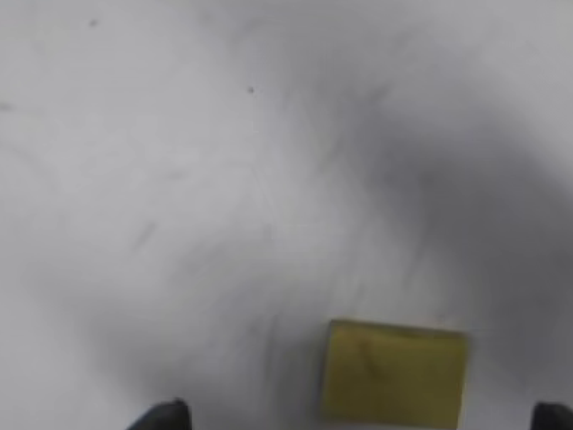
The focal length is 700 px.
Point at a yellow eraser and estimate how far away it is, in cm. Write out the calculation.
Pixel: (388, 373)
Opposite edges: (324, 368), (463, 383)
Apparent size = √((463 - 324)² + (383 - 368)²) = 140 px
Physical size ≈ 3.2 cm
Distance from the camera = focal length · physical size / apparent size = 700 · 3.2 / 140 = 16.0 cm
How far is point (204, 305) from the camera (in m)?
0.168
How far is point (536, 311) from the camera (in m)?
0.172
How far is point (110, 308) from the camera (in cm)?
16.7
